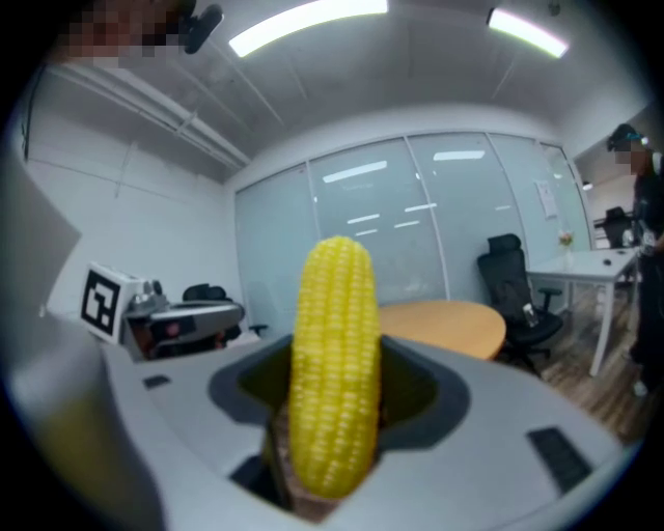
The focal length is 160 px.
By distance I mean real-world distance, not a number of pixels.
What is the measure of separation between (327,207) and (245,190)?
119.4 centimetres

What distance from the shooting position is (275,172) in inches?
64.50

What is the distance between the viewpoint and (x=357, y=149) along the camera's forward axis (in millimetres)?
1443

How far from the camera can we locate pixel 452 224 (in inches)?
47.63

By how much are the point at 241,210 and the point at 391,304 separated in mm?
2054

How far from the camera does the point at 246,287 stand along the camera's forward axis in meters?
1.72

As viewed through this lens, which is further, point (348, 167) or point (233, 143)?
point (233, 143)

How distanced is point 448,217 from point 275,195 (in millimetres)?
1811

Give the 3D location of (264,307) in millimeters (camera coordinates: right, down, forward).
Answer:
(-804, 514, 1653)

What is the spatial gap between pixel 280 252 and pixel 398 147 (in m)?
1.67

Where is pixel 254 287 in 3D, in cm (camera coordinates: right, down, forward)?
(-93.0, 29.6, 168.8)

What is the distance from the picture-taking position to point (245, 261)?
1.73 meters

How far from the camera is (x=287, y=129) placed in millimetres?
1660

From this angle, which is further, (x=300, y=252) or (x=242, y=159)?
(x=242, y=159)

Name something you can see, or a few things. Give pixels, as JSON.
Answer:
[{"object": "corn cob", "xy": [332, 363]}]

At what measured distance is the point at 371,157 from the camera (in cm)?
140.5

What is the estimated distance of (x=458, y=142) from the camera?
3.857ft

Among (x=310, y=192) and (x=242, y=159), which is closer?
(x=310, y=192)
